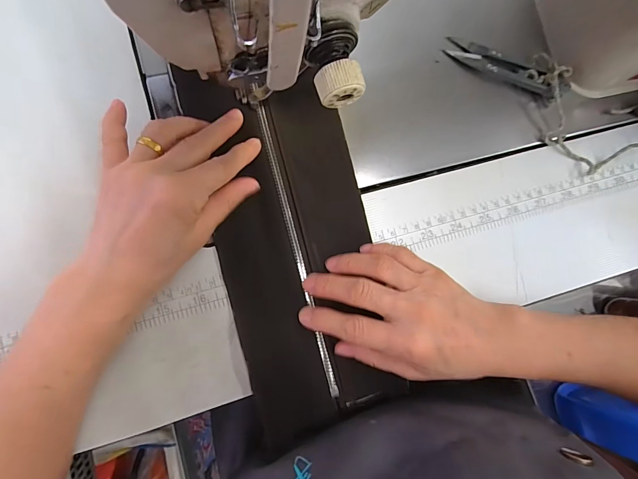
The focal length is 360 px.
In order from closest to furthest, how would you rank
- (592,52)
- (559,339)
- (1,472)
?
(1,472) → (559,339) → (592,52)

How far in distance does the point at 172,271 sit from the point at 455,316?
0.18 meters

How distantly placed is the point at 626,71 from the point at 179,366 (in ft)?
1.32

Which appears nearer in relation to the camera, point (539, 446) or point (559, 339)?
point (539, 446)

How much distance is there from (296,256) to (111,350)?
130mm

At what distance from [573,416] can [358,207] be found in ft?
1.74

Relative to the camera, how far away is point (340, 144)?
27.3 cm

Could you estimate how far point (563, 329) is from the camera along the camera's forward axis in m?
0.25

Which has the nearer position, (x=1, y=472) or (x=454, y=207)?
(x=1, y=472)

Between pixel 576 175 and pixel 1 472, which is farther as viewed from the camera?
pixel 576 175

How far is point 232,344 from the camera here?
25.5 centimetres

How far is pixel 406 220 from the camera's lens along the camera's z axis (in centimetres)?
27.9

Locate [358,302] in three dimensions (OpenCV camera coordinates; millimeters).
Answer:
(25, 40, 230)

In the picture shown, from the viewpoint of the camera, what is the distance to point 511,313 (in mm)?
253

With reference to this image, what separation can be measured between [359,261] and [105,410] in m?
0.20

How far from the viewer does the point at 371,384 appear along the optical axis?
10.56 inches

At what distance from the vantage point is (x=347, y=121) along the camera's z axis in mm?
485

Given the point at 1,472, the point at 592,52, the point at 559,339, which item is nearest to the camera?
the point at 1,472

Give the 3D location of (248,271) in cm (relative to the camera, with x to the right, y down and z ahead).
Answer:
(-5.1, 2.4, 26.2)

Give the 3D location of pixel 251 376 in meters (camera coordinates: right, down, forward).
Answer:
(-0.047, 0.096, 0.252)

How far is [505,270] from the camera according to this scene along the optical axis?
0.29 m

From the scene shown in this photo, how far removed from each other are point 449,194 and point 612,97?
178 millimetres

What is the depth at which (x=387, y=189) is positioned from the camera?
0.28 m
